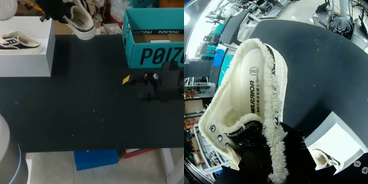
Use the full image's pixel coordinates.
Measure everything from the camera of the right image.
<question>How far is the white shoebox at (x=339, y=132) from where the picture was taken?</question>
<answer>about 165 millimetres</answer>
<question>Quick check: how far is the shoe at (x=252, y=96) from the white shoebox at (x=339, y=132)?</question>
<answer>about 257 millimetres</answer>
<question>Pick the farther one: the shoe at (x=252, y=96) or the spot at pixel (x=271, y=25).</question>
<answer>the spot at pixel (x=271, y=25)</answer>
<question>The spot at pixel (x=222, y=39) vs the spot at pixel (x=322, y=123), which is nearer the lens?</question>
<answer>the spot at pixel (x=322, y=123)</answer>
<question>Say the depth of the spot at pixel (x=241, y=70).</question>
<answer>about 102 millimetres</answer>
